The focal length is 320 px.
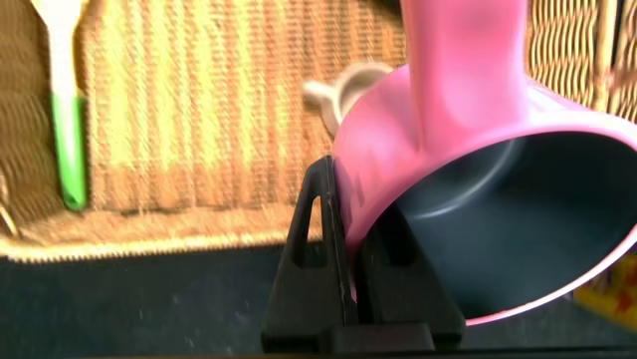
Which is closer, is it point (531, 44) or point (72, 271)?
point (72, 271)

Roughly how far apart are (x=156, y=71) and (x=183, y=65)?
1.9 centimetres

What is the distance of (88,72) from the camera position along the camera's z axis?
219 millimetres

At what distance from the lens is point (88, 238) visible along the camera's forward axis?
180mm

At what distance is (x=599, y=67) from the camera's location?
23.6 centimetres

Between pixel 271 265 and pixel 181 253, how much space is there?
71 mm

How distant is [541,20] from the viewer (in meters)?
0.270

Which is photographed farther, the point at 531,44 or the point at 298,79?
the point at 531,44

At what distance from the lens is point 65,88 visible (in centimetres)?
20.9

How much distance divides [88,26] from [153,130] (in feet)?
0.258

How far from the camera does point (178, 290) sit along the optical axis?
0.253 metres

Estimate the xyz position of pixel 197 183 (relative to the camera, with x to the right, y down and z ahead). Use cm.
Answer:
(-8.7, 0.4, 24.3)

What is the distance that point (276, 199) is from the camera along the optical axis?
0.256 metres

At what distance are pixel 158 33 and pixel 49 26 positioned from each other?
2.50 inches

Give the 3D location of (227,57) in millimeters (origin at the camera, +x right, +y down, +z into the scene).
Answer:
(-63, -90, 238)

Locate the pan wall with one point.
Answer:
[468,130]

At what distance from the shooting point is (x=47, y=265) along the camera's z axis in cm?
23.1

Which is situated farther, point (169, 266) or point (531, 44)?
point (531, 44)
